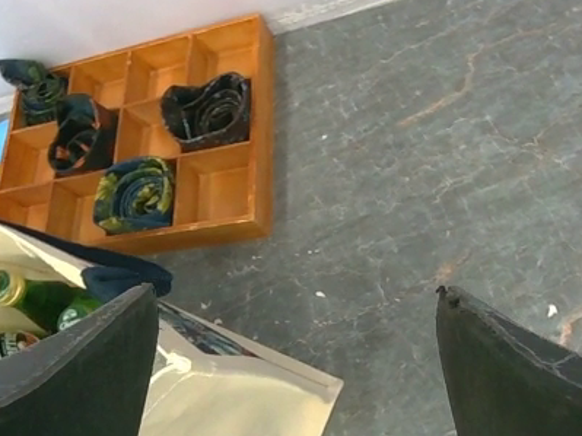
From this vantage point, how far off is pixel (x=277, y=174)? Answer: The estimated depth of pixel (x=277, y=174) from the camera is 62.3 cm.
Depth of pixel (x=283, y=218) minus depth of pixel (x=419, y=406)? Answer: The depth of pixel (x=283, y=218) exceeds that of pixel (x=419, y=406) by 11.8 cm.
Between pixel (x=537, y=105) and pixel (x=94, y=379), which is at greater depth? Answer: In this photo, of pixel (x=537, y=105) and pixel (x=94, y=379), the more distant one is pixel (x=537, y=105).
